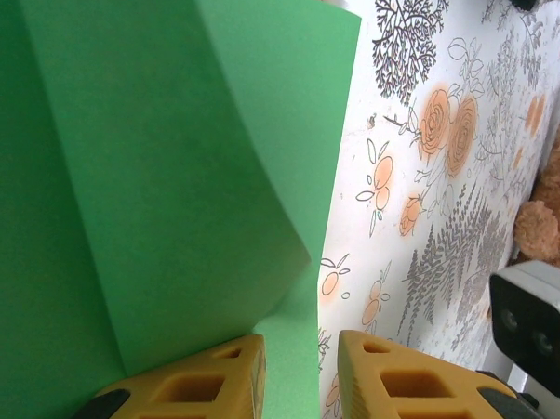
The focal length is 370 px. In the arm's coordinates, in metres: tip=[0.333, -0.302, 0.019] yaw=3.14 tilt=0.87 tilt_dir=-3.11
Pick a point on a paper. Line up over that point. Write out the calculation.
Paper: pixel (140, 178)
Where the gripper would land: (280, 338)
Error right in the image ~ -0.028 m
Error up in the image ~ 0.052 m
Image right, in the arm's axes = (cos(yaw), sin(yaw)) = (cos(3.14), sin(3.14)) = (-1.000, 0.002)
Image up, in the arm's axes = (-sin(yaw), cos(yaw)) = (-0.002, -1.000)
Move = error right * image right + error up * image up = -0.028 * (-1.000, 0.002) + 0.052 * (-0.002, -1.000) = (0.028, -0.052) m
Goal = tip + move = (0.333, -0.302) + (0.028, -0.052) = (0.361, -0.354) m
Length of the move = sqrt(0.028**2 + (-0.052)**2) = 0.059 m
Already lined up (within 0.02 m)? 0.059 >= 0.02, so no
